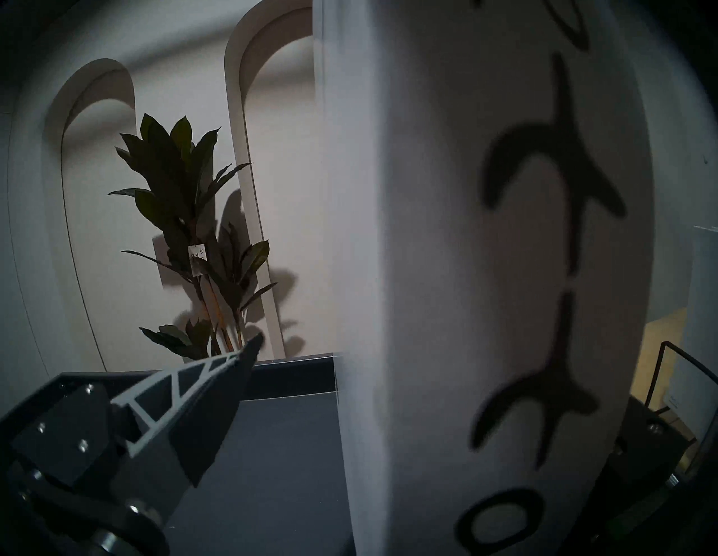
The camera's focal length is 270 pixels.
Between pixel (140, 197) and pixel (241, 301), the one that comes first in depth is pixel (140, 197).
Between pixel (277, 408) and pixel (91, 308), the one that comes first in depth is pixel (277, 408).
The distance from pixel (277, 408) to pixel (140, 197) is 99 centimeters.
